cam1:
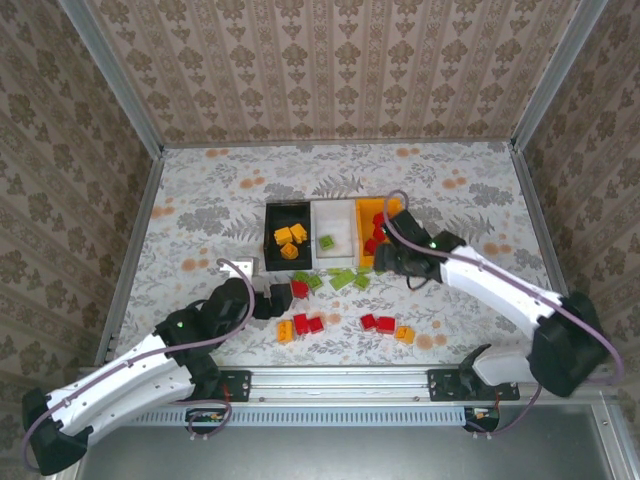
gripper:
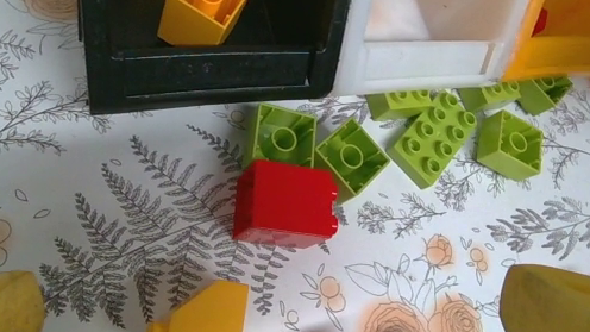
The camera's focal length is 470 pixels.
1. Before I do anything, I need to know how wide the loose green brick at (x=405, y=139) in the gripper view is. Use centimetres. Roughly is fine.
3cm
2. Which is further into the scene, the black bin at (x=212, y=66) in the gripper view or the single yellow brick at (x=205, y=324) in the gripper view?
The black bin
